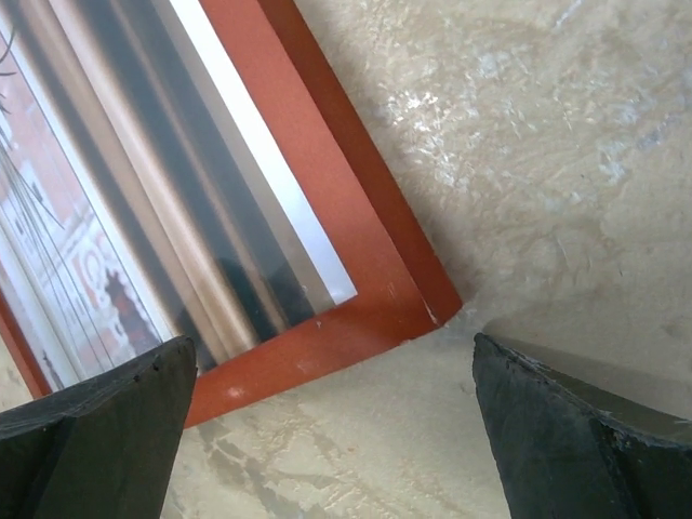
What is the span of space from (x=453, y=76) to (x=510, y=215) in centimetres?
4.3

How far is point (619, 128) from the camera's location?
11.6 cm

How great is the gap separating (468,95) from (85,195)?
0.204m

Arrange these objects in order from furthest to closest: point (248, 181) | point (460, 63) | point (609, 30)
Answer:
1. point (248, 181)
2. point (460, 63)
3. point (609, 30)

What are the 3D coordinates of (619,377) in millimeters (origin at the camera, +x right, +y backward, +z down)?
(77, -131, 33)

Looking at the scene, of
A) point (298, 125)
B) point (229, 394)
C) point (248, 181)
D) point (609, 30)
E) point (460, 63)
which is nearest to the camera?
point (609, 30)

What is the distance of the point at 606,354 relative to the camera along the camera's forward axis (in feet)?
0.432

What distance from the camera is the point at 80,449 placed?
0.263 ft

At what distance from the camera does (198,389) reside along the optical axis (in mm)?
226

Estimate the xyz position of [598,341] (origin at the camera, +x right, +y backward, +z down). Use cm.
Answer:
(7.1, -13.2, 2.3)

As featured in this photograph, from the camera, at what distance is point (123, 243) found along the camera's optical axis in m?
0.236

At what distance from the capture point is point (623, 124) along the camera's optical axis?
4.55 inches

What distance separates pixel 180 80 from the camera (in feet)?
0.600

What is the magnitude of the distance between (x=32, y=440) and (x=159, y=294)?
16.9cm

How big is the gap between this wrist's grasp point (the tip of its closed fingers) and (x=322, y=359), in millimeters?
31

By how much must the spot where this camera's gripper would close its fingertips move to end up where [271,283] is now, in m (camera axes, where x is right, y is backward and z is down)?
(-0.025, -0.036, -0.019)

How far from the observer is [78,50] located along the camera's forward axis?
0.215 metres

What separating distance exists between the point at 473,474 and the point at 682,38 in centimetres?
14.3

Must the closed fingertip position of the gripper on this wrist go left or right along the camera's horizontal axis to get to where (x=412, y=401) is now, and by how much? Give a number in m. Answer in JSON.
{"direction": "right", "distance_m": 0.029}

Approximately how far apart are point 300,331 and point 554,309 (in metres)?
0.090

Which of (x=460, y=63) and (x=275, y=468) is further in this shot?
(x=275, y=468)

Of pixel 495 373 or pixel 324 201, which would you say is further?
pixel 324 201

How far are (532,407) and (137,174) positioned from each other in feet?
0.628

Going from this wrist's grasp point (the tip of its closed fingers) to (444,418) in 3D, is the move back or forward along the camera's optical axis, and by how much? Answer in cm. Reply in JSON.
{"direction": "forward", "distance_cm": 1.9}

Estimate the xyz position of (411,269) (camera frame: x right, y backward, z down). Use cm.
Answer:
(2.0, -14.6, 0.3)

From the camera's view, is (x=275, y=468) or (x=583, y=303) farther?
(x=275, y=468)

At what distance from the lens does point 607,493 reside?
7.4 centimetres
